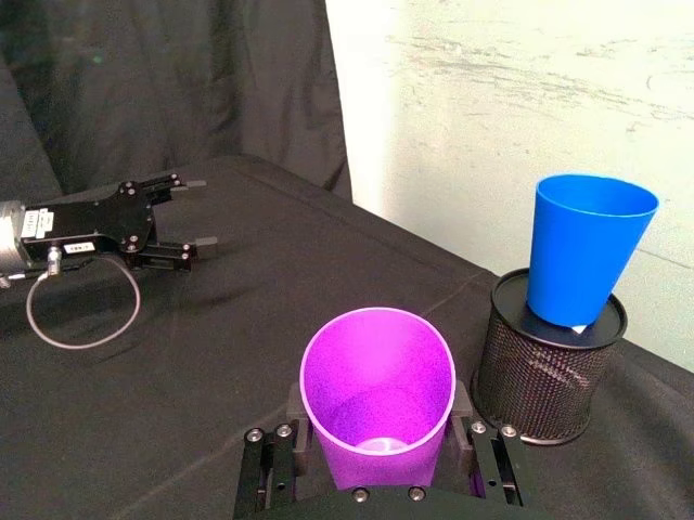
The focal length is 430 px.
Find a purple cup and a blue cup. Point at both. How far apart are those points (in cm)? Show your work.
Purple cup: pixel (376, 379), depth ≈ 17.7 cm
Blue cup: pixel (591, 219), depth ≈ 22.1 cm
Gap across the image ≈ 13.6 cm
Depth gap = 22.1 − 17.7 = 4.4 cm
Straight-line distance = √(gap across the image² + depth gap²) = √(13.6² + 4.4²) = 14.3 cm
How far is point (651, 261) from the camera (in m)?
0.594
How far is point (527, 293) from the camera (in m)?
0.289
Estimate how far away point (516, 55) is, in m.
0.646
